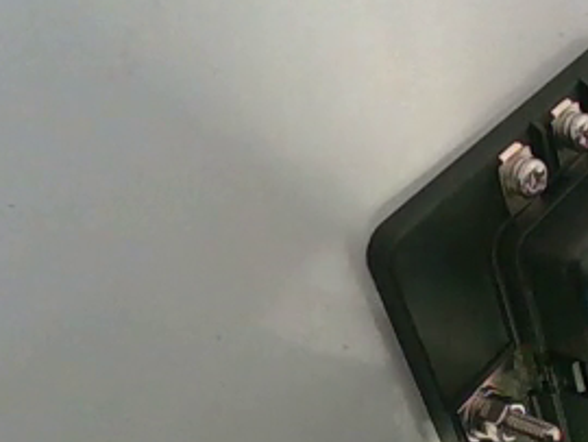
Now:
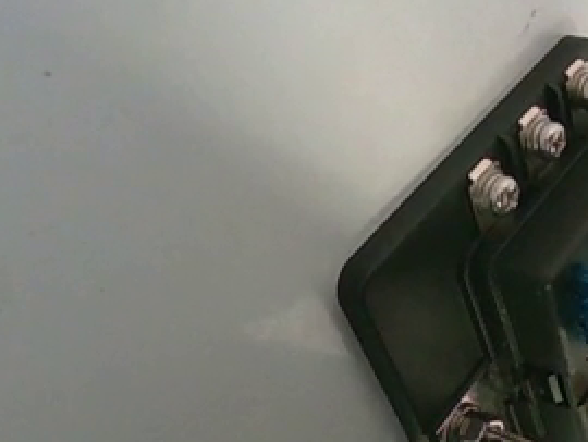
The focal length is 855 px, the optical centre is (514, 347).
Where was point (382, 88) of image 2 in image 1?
out of view
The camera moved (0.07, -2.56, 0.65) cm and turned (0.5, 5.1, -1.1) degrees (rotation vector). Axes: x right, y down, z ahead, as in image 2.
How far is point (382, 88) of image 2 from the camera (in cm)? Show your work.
In image 1: out of view, so can't triangulate
Estimated depth ≈ 11.8 cm
